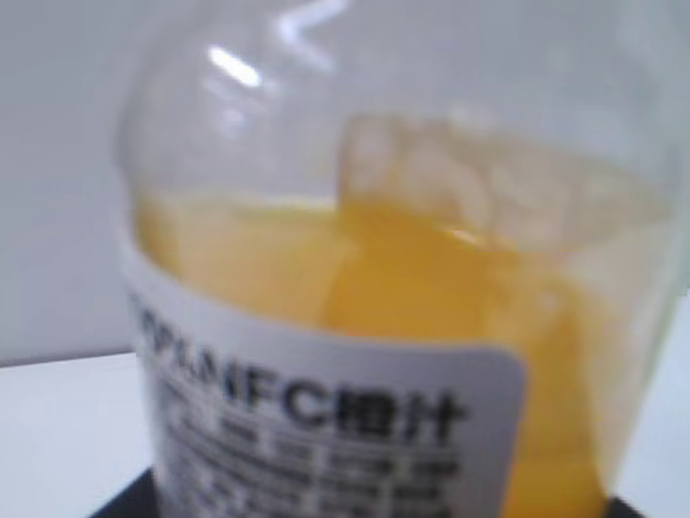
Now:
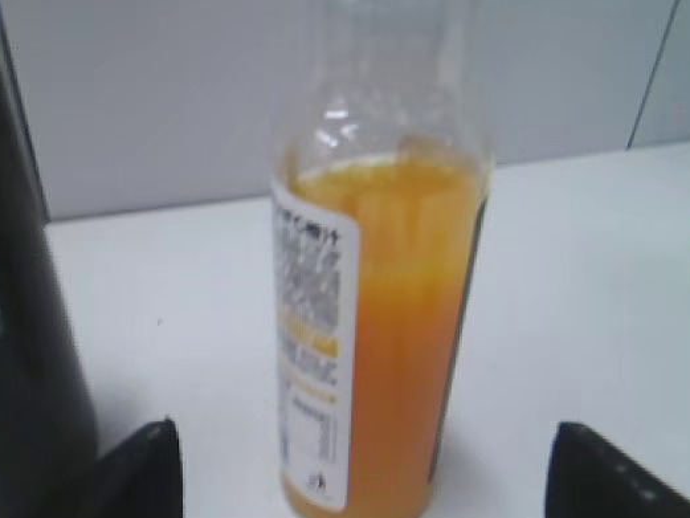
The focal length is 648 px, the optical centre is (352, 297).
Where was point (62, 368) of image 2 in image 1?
out of view
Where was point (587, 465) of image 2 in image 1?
on the gripper
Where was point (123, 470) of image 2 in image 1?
on the gripper
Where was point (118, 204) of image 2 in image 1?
[55, 350]
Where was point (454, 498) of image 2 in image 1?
out of view
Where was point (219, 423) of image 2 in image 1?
out of view
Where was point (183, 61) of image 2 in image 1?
[146, 185]
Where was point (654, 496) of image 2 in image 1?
on the gripper
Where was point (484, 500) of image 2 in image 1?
out of view
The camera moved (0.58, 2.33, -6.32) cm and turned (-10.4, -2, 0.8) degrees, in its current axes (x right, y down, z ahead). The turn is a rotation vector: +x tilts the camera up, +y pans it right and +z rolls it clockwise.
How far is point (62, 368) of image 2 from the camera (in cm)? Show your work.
Same point in image 1: out of view, so can't triangulate
Depth by eye ≈ 18.8 cm
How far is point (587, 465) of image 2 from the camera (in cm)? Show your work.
Same point in image 1: it moves with the camera, so can't triangulate
Depth by eye ≈ 10.1 cm
